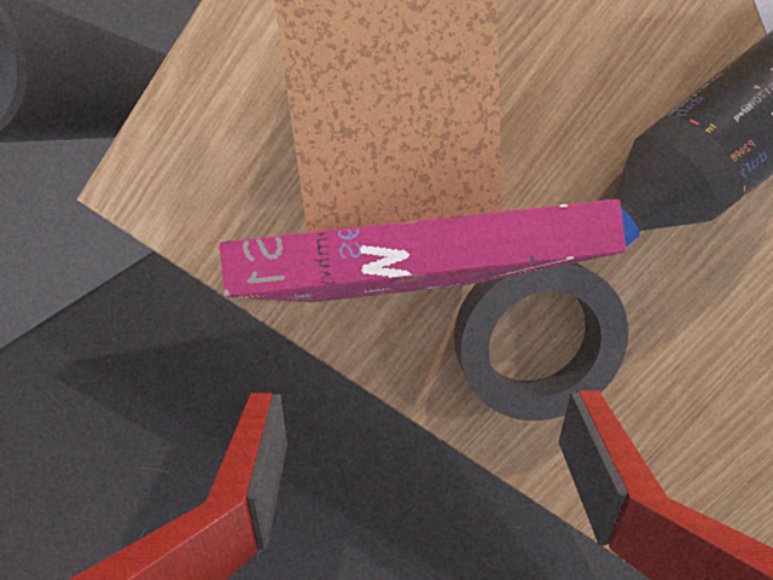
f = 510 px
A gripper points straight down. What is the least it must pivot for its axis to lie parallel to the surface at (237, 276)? 71°.
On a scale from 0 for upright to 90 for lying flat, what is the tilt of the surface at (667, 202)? 59°.
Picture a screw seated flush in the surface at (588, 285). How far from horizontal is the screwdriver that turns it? 90°.
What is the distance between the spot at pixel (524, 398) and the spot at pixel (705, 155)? 0.181 m.
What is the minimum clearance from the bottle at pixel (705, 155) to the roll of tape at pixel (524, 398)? 0.019 m.
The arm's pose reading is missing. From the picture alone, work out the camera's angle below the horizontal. 72°.
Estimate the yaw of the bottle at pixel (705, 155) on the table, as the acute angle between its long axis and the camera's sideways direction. 39°.
